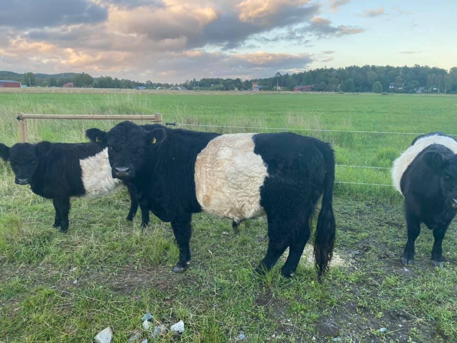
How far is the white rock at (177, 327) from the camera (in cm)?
269.1
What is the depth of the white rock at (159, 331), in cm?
265.2
